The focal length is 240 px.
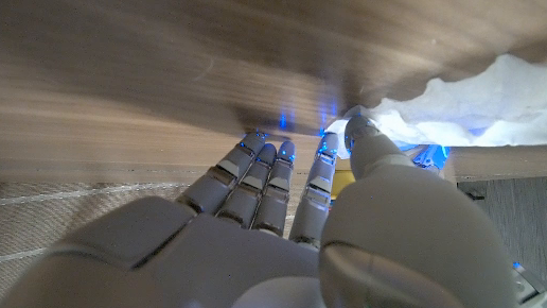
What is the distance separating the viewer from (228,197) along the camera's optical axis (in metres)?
0.10

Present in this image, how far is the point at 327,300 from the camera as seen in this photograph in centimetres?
5.3

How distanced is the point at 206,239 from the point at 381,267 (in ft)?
0.14

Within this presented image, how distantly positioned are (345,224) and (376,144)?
45mm

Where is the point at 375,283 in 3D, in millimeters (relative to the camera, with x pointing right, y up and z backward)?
(21, -25, -47)

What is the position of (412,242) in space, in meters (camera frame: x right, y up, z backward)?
(0.030, -0.018, -0.048)

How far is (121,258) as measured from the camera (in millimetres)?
56

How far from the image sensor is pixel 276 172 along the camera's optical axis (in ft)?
0.41

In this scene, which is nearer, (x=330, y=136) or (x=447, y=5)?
(x=447, y=5)

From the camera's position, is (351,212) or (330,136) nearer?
(351,212)

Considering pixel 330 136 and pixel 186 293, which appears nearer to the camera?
pixel 186 293

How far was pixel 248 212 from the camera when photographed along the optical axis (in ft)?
0.34

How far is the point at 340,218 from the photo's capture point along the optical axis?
0.179 ft

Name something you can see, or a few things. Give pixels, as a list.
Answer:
- filter (494, 108)

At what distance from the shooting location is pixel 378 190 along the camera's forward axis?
0.06 m

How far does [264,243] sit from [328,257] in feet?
0.07

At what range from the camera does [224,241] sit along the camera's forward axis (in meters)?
0.06
